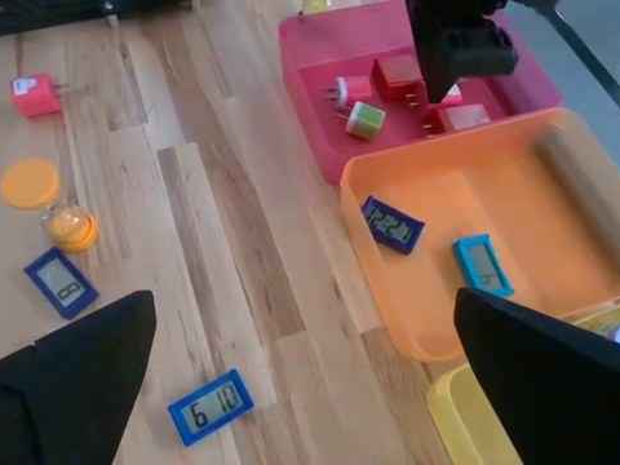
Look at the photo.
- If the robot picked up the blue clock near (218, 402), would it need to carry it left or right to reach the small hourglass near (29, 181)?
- Left.
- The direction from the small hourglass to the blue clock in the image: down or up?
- Down.
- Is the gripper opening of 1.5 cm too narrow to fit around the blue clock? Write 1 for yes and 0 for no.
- 1
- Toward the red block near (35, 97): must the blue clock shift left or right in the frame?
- Left.
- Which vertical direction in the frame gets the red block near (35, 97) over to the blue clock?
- Down.
